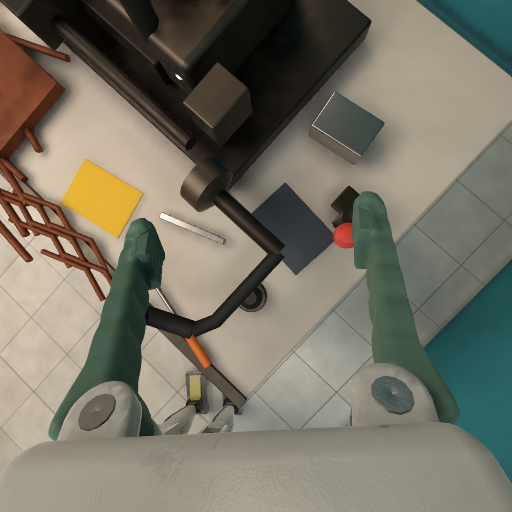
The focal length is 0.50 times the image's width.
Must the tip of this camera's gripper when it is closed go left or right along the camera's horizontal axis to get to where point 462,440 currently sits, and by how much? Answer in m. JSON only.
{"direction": "right", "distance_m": 0.039}

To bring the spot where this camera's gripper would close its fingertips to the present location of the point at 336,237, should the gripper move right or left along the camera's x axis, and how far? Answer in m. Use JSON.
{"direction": "right", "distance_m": 0.101}

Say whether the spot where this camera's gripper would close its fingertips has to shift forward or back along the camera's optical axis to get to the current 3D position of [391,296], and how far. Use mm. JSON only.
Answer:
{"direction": "back", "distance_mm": 80}

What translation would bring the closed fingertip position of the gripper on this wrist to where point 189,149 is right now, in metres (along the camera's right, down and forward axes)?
(-0.135, -0.200, 0.374)

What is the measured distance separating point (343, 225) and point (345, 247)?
0.089ft

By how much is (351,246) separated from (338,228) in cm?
2.7

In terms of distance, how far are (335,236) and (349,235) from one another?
17 mm

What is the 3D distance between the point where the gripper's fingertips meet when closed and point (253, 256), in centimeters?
46.2

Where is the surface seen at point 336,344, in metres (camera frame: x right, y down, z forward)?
(0.417, 0.459, 1.382)

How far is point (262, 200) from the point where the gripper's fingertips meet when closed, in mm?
475

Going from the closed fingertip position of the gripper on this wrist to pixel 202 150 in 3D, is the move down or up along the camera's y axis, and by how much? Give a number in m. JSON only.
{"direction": "up", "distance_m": 0.218}

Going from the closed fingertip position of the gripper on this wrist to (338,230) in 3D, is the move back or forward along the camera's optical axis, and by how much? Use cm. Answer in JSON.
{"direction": "forward", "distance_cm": 15.4}

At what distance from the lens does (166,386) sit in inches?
57.41

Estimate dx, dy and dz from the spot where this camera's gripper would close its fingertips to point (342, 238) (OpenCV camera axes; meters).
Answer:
(0.107, -0.002, 0.149)

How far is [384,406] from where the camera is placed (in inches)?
2.46

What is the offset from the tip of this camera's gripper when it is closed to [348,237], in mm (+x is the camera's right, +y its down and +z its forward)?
(114, -3, 148)

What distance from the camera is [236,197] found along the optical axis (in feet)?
2.11

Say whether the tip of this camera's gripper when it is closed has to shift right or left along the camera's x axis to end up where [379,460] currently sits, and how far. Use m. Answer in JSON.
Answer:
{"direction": "right", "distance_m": 0.023}

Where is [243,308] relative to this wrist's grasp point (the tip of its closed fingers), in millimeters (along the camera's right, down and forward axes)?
(-28, 142, 449)

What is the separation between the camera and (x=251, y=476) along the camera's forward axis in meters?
0.05
